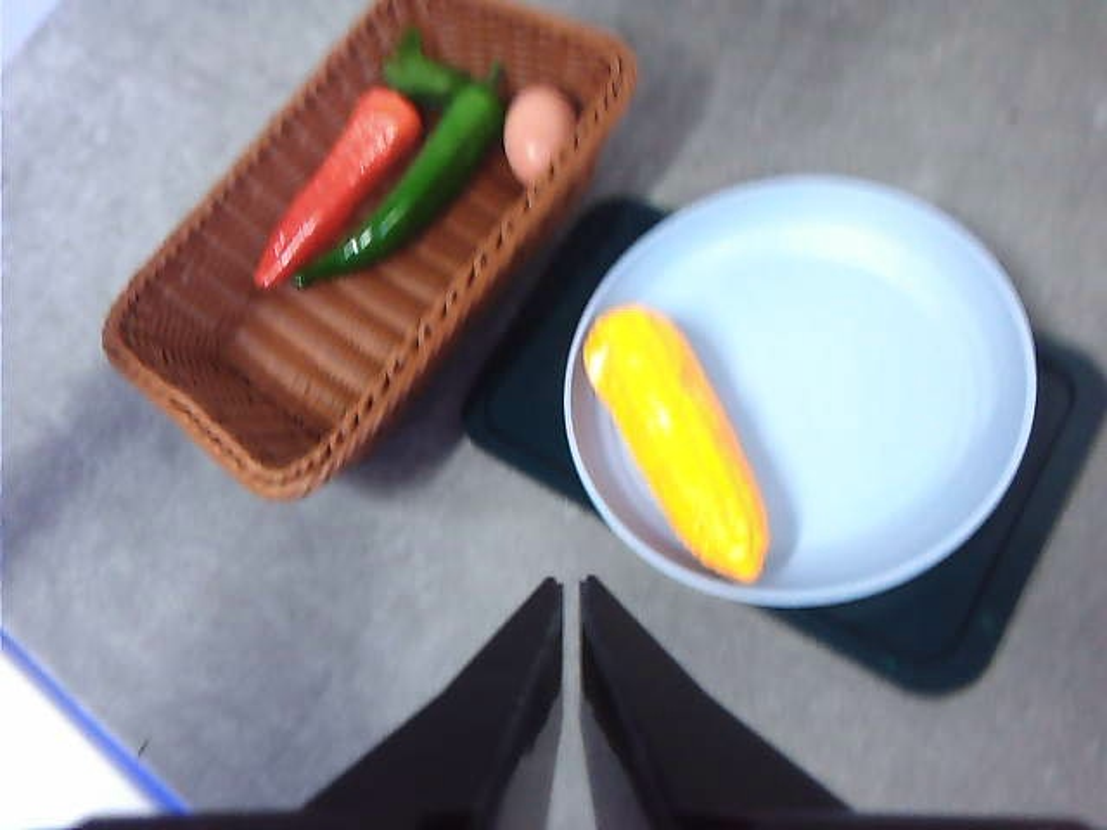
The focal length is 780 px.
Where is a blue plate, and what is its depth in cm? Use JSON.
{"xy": [865, 331], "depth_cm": 36.6}
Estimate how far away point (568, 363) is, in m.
0.378
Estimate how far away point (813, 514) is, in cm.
34.4
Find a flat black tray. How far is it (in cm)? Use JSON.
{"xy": [521, 407], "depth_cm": 40.8}
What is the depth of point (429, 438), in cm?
42.1
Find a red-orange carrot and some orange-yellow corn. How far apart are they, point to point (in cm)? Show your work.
Red-orange carrot: at (338, 182), depth ≈ 45.4 cm
Orange-yellow corn: at (675, 438), depth ≈ 33.7 cm
Gap across the image ≈ 23.1 cm
Depth gap = 45.4 − 33.7 = 11.7 cm
Distance = √(gap across the image² + depth gap²) = √(23.1² + 11.7²) = 25.9 cm
